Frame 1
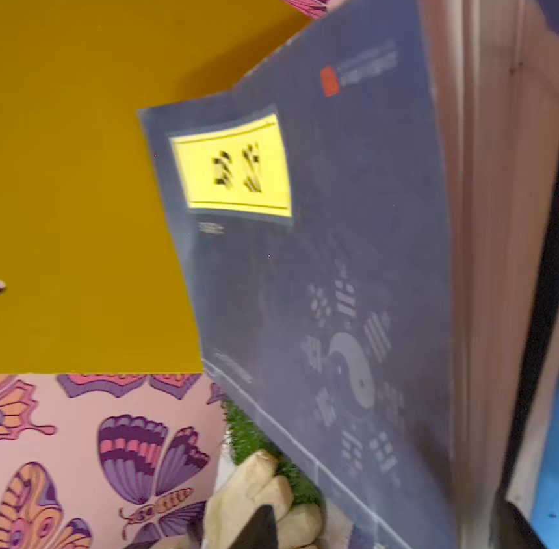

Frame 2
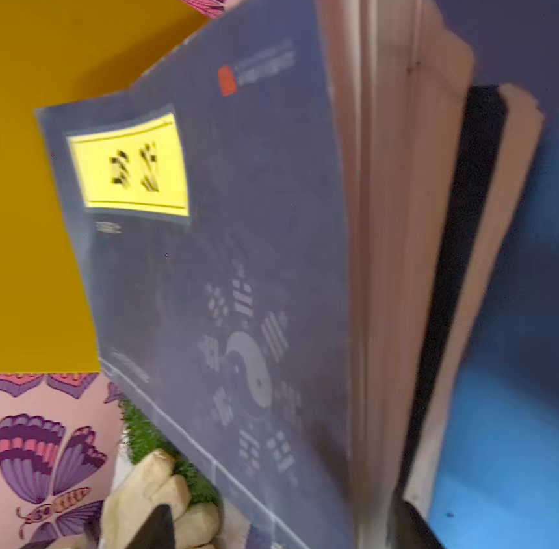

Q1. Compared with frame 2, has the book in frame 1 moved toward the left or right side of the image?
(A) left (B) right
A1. B

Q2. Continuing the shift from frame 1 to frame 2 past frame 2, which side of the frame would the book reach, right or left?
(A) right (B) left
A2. B

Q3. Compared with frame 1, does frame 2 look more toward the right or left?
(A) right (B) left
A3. A

